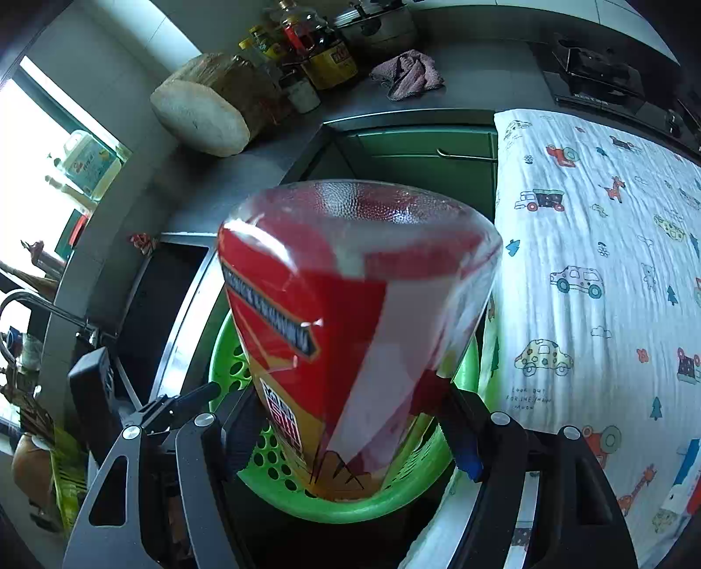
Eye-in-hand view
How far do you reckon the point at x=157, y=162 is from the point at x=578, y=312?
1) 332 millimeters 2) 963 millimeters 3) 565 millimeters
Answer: 2
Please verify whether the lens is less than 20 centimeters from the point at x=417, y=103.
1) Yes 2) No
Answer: 2
